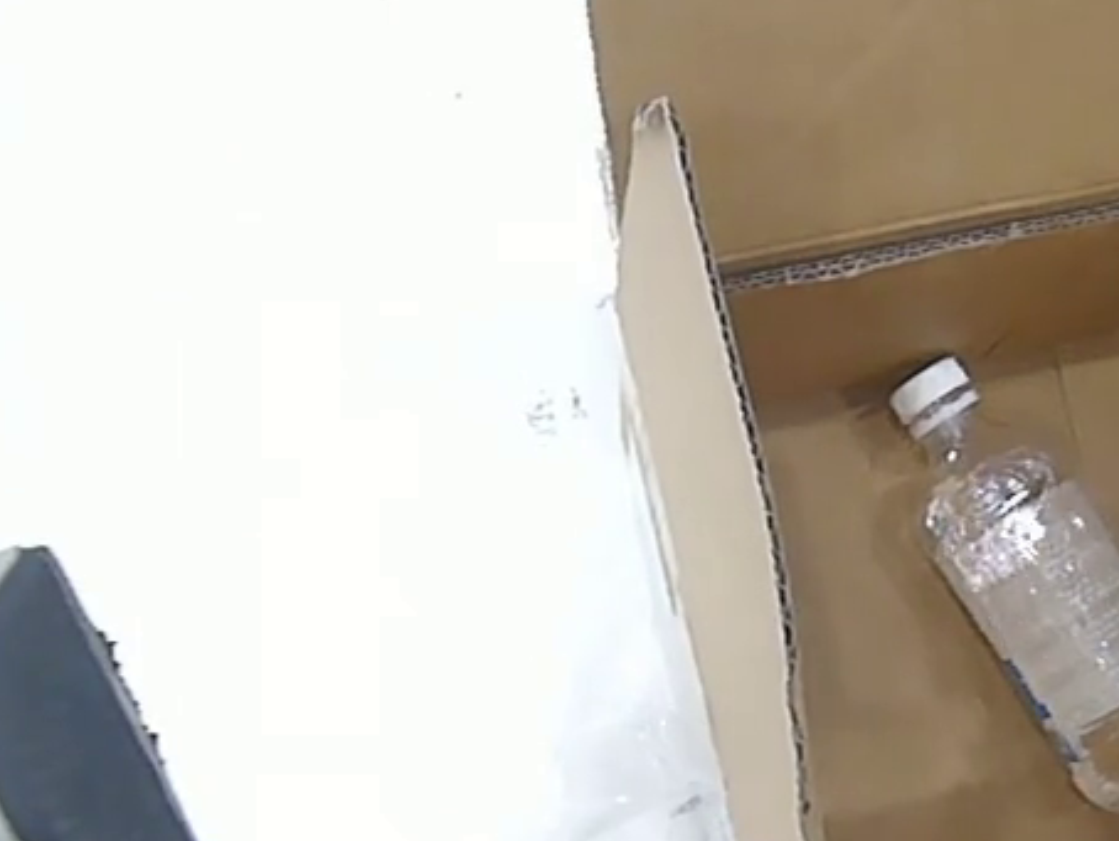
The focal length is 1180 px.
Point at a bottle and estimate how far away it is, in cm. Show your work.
Position in the image: (1024, 546)
Edge pixels: (974, 620), (1109, 535)
Apparent size = sqrt((1109 - 974)^2 + (620 - 535)^2) = 160 px
Actual size ≈ 6.1 cm
Distance from the camera = focal length * actual size / apparent size = 1180 * 6.1 / 160 = 45.0 cm
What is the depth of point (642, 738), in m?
0.47
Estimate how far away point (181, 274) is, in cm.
47.5
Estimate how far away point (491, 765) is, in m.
0.47
